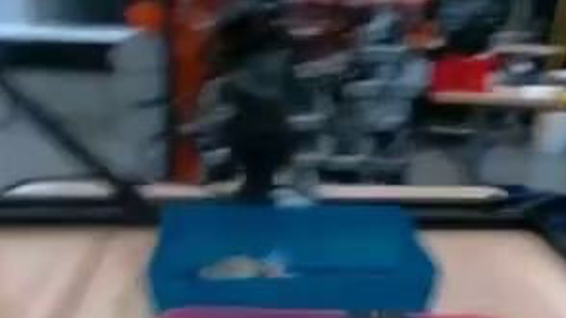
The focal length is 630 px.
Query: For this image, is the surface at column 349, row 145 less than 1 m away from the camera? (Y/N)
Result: N
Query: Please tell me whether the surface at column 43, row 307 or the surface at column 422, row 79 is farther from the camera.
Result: The surface at column 422, row 79
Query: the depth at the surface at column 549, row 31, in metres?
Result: 3.54 m
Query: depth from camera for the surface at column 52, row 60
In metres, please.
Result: 3.81 m
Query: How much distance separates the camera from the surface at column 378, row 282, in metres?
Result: 0.52 m
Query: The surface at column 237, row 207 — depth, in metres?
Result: 0.66 m
